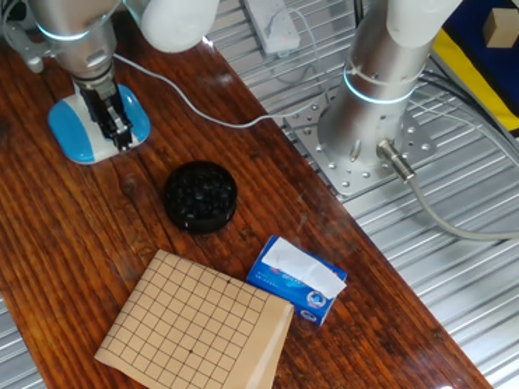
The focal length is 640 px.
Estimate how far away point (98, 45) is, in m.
0.91
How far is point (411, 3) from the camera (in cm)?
88.4
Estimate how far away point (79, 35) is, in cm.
87.2
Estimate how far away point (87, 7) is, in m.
0.84
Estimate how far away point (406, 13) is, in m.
0.90
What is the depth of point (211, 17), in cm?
80.6
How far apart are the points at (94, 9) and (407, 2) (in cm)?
42.5
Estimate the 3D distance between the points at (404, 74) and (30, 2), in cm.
57.2
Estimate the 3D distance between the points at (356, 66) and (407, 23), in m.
0.14
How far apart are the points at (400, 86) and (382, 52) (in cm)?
7.9
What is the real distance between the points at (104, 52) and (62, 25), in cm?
8.5
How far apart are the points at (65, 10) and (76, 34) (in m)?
0.04
